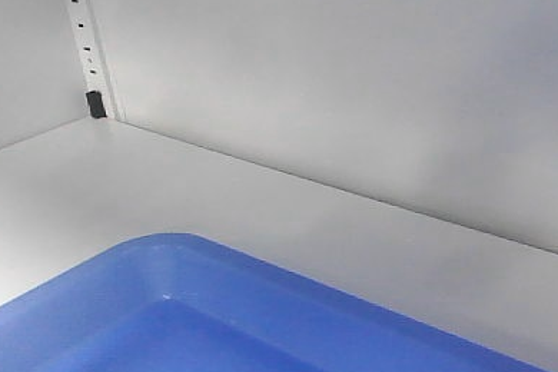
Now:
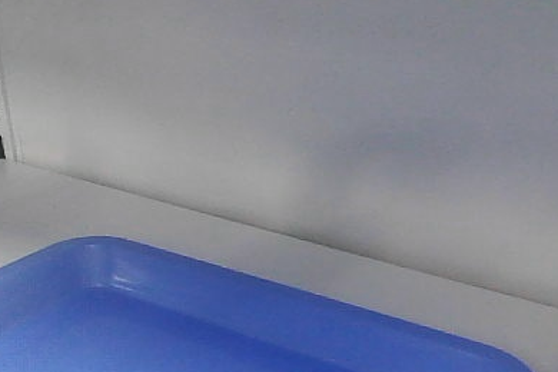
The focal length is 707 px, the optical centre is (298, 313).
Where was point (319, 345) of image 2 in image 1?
out of view
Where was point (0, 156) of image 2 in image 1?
[101, 115]
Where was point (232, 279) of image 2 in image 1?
[328, 305]
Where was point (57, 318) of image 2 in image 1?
[110, 349]
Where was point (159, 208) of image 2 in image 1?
[264, 178]
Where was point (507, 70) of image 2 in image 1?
out of view
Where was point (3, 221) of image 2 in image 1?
[85, 201]
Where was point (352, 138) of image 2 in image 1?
[513, 82]
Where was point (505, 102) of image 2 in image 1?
out of view
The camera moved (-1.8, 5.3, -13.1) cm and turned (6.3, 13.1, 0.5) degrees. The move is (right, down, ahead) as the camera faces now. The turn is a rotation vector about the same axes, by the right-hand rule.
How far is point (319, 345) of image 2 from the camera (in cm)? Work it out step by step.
In image 1: out of view, so can't triangulate
Depth: about 42.0 cm
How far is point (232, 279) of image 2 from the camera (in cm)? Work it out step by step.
In image 1: (328, 305)
Lens distortion: small
Without the rotation = (328, 305) rotated by (-6.3, -13.1, -0.5) degrees = (165, 384)
Shift in y = 384 - 279 = 105 px
Pixels from centre = 384 - 313 = 71 px
Depth = (focal length * move down - pixels from centre * move ahead) / shift = (707 * 5.3 - 71 * (-13.1)) / 105 = (3747.1 - (-930.1)) / 105 = 4677.2 / 105 = 44.5 cm
